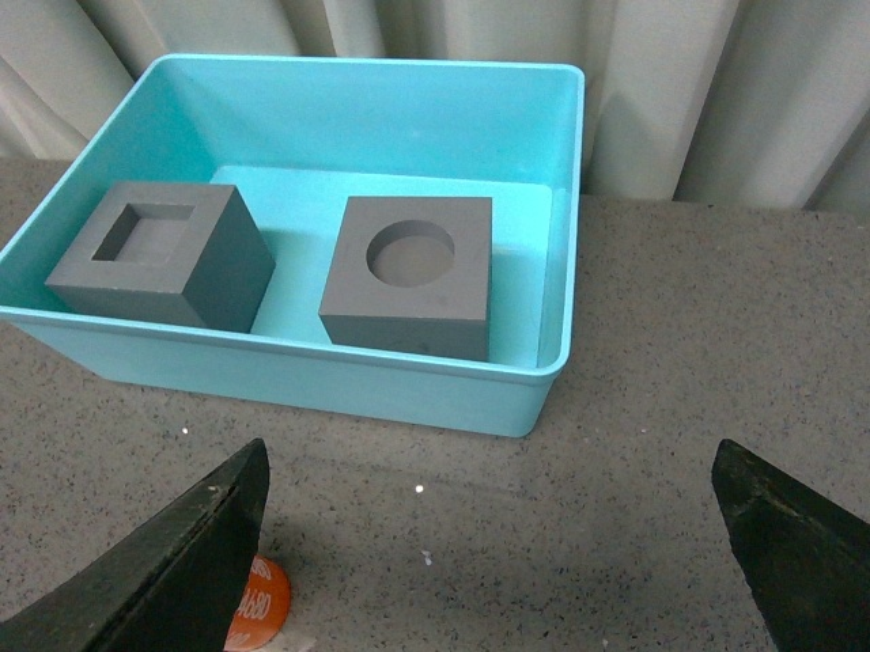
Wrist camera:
Q1. If the square-recess cube near (177, 254) were moved farther out on its current side of the gripper, which way would it go in the image, right or left? Format: JSON
A1. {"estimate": "left"}

Q2. Panning which way, right or left, would be sensible if you want the square-recess cube near (177, 254) centred in the shot? Format: JSON
A2. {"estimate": "left"}

